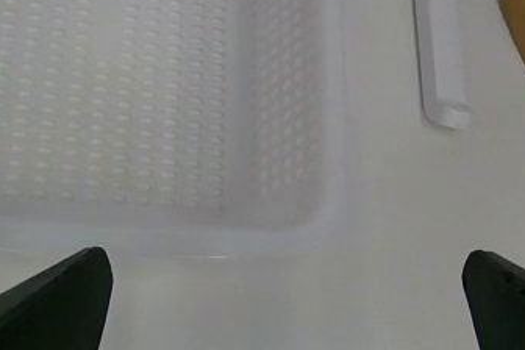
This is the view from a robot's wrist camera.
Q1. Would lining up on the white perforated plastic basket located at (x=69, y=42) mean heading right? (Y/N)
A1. N

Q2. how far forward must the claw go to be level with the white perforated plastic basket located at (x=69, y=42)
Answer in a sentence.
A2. The fingertips would come level with the white perforated plastic basket located at (x=69, y=42) after a forward move of 0.254 m.

